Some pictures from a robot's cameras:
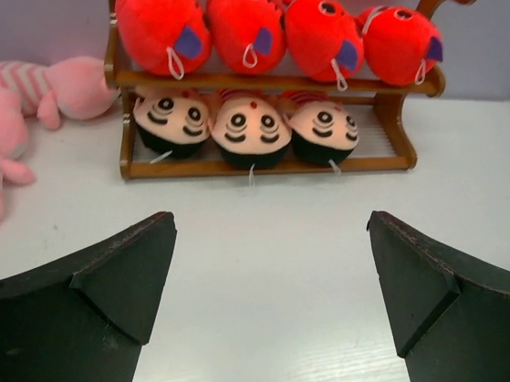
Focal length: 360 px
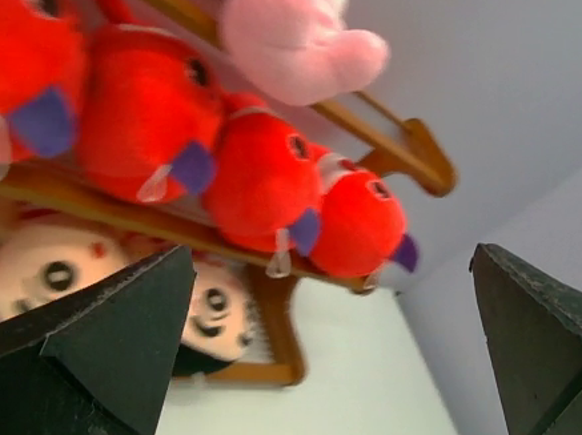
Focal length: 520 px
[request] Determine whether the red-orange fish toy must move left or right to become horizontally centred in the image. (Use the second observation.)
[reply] right
